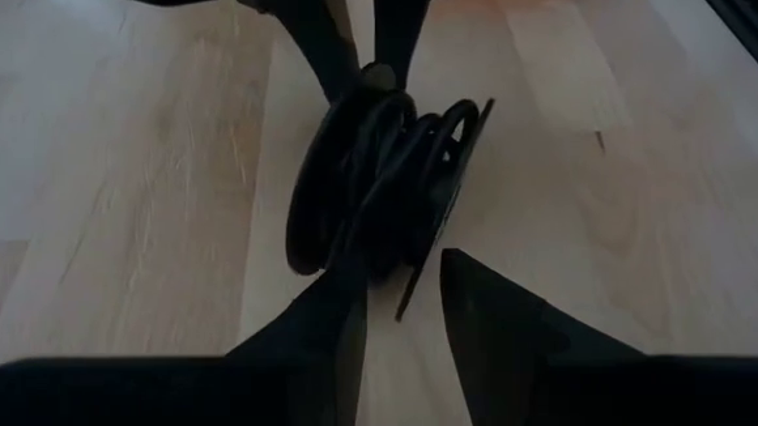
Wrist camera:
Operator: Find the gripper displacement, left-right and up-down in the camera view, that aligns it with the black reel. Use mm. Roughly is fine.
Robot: 6 mm to the left, 23 mm up
